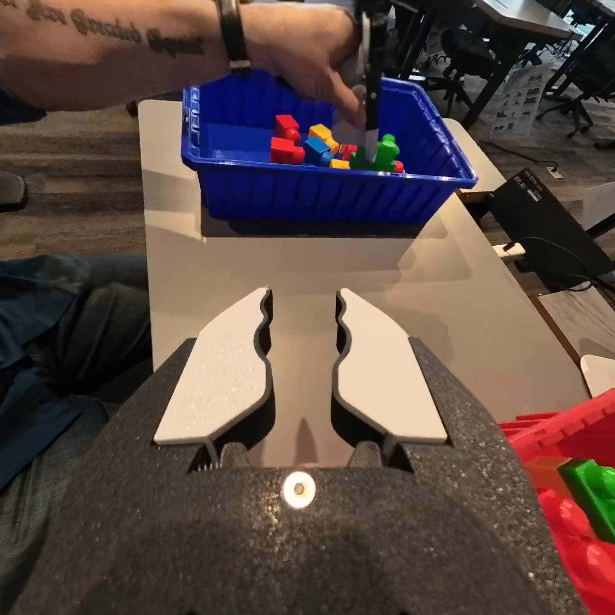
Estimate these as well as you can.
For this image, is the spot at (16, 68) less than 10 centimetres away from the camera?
No
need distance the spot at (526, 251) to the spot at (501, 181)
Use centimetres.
19.9 centimetres
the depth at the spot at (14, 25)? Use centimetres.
21.7 centimetres
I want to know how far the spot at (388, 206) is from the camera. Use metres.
0.421 metres
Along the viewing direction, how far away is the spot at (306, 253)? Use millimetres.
393 millimetres
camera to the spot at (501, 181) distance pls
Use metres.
0.602 metres
